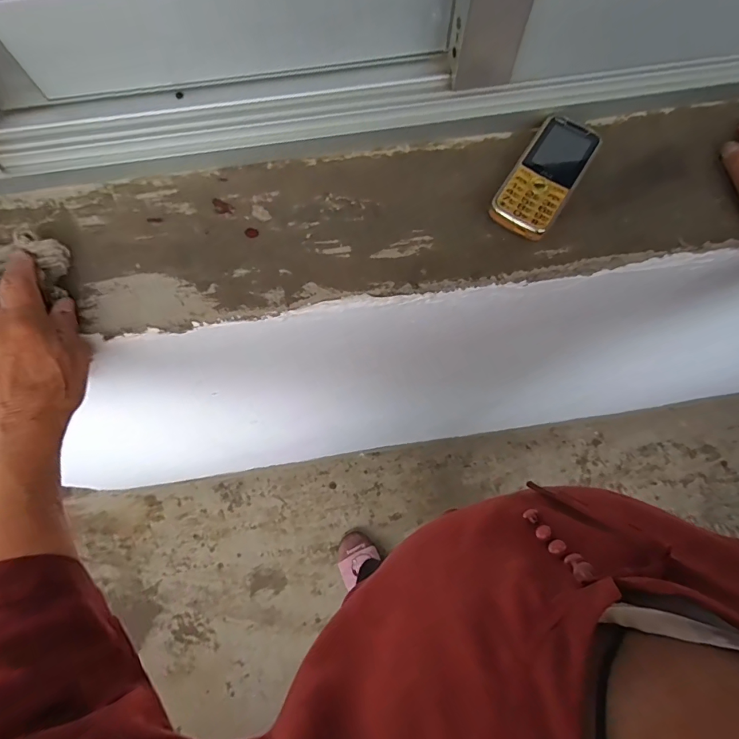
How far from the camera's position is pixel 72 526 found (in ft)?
4.444

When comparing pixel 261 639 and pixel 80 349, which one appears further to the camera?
pixel 261 639

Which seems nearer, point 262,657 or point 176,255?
point 176,255

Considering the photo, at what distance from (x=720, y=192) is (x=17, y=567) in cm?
63.9

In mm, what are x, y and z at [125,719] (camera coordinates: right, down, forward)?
(-144, 206, 248)

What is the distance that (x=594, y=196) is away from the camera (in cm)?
39.1

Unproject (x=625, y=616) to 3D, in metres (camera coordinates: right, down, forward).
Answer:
(0.120, 0.116, 0.197)

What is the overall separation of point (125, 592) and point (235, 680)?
43.3 cm

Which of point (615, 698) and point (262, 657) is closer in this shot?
point (615, 698)

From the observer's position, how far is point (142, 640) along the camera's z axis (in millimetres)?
1268

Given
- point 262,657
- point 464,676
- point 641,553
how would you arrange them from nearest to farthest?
point 464,676 → point 641,553 → point 262,657

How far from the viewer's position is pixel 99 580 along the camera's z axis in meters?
1.307

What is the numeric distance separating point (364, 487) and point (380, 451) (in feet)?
0.421

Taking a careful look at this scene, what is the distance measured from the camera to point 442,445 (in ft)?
4.843

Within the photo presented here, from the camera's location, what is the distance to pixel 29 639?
0.829 feet

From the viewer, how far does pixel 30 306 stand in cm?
32.2

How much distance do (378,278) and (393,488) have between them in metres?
1.119

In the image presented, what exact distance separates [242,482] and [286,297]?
3.810ft

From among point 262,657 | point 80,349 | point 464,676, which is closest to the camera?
point 464,676

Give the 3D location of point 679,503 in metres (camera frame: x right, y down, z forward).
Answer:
(1.023, 0.441, 1.385)

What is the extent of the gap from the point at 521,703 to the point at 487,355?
3.404 ft

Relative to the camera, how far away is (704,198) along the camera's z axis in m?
0.396

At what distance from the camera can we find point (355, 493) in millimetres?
1377
